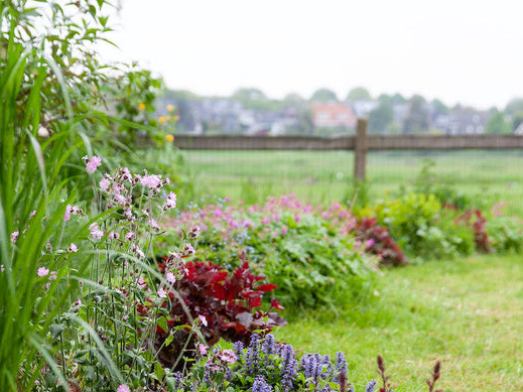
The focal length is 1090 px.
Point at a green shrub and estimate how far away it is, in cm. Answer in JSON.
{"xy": [287, 249], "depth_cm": 364.7}
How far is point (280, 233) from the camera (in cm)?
378.6
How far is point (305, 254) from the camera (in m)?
3.679
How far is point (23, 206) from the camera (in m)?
1.982
